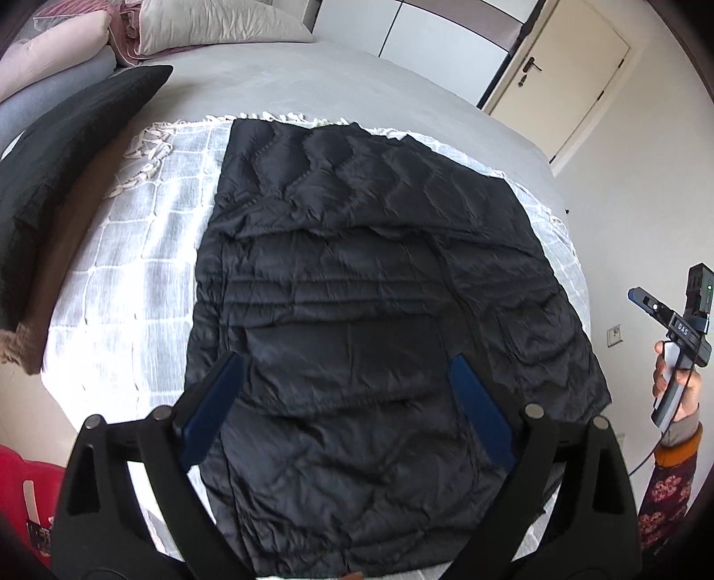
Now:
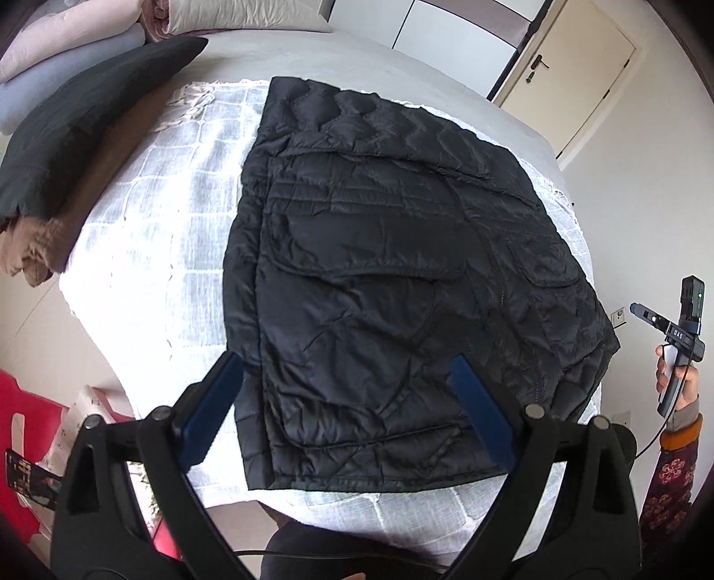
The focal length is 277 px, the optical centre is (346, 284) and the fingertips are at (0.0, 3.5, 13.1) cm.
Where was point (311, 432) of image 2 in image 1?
[283, 547]
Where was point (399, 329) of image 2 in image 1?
[363, 460]
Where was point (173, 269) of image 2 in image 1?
[138, 391]
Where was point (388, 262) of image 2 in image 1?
[354, 391]
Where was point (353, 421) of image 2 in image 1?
[320, 537]
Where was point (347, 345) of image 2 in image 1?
[310, 481]
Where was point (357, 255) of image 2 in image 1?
[319, 388]
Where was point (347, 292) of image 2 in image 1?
[309, 430]
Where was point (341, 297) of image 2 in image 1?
[303, 436]
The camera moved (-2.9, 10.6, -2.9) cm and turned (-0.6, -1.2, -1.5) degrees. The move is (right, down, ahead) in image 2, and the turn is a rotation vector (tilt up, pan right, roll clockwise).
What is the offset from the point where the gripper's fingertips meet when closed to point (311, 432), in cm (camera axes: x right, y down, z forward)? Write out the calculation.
Match in image 1: (283, 547)
Lens distortion: too large to triangulate
Depth ≈ 17.2 cm
Right of the camera ≈ -2.4 cm
Down from the camera ≈ 10.3 cm
Offset = (right, down, depth) − fingertips = (-2.4, 10.3, 17.2) − (0.0, 3.5, 13.1) = (-2.4, 6.8, 4.1) cm
Between the fingers? no
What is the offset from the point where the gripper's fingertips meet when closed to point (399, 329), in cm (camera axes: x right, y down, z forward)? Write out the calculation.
Match in image 1: (363, 460)
Lens distortion: too large to triangulate
Depth ≈ 22.3 cm
Right of the camera ≈ 4.4 cm
Down from the camera ≈ 3.7 cm
Offset = (right, down, depth) − fingertips = (4.4, 3.7, 22.3) − (0.0, 3.5, 13.1) = (4.4, 0.2, 9.2) cm
Between the fingers? no
